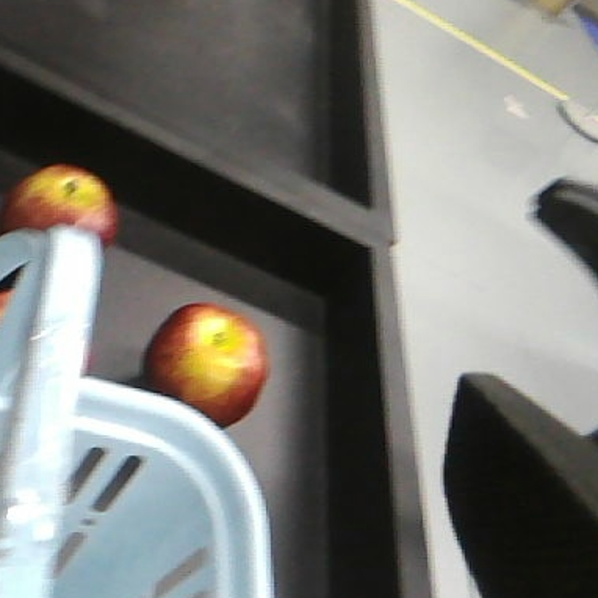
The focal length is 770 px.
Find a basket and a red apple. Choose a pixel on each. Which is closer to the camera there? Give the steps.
Basket: at (135, 542), depth ≈ 33.9 cm
Red apple: at (204, 357), depth ≈ 46.2 cm
Comparison: 33.9 < 46.2
Closer to the camera: basket
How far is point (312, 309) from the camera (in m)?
0.65
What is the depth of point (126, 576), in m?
0.34
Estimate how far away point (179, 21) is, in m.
0.87
